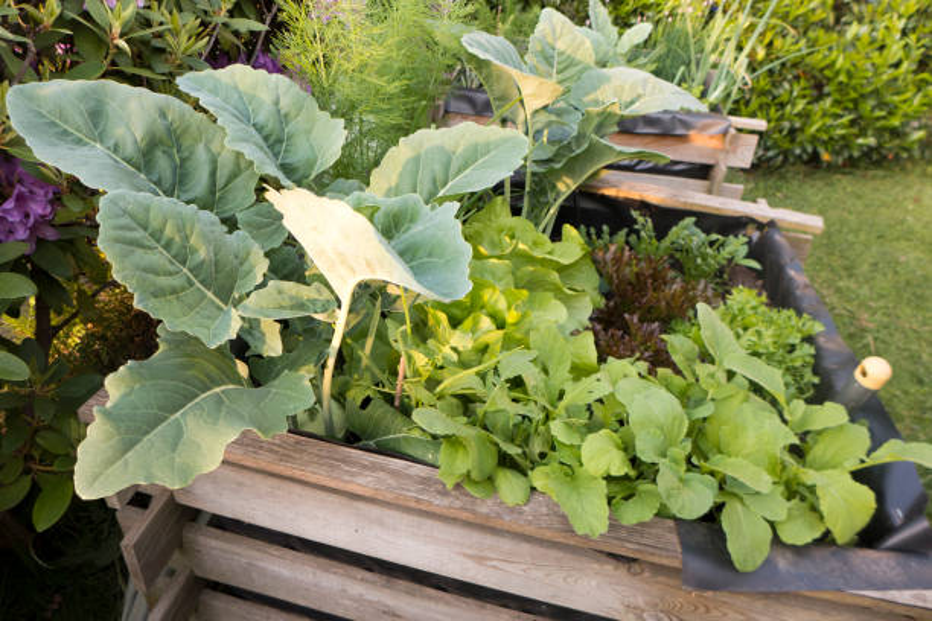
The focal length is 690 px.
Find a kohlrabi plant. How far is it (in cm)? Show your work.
Location: (244, 248)
Edge pixels: (75, 472), (509, 130)
Span in the image = √((509 - 75)² + (472 - 130)²) = 553 px
Real span ≈ 59.0 cm
Distance = focal length · real span / span in the image = 690 · 59.0 / 553 = 73.6 cm
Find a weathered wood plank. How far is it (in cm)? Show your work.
Location: (439, 496)
Edge pixels: (232, 445), (676, 551)
Span in the image = √((676 - 232)² + (551 - 445)²) = 456 px
Real span ≈ 53.4 cm
Distance = focal length · real span / span in the image = 690 · 53.4 / 456 = 80.8 cm
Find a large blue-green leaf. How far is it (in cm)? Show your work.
Location: (131, 142)
Edge pixels: (6, 99), (253, 184)
Span in the image = √((253 - 6)² + (184 - 99)²) = 261 px
Real span ≈ 28.9 cm
Distance = focal length · real span / span in the image = 690 · 28.9 / 261 = 76.4 cm
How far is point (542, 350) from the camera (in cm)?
87.9
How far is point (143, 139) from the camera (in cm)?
76.7
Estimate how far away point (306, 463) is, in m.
0.811
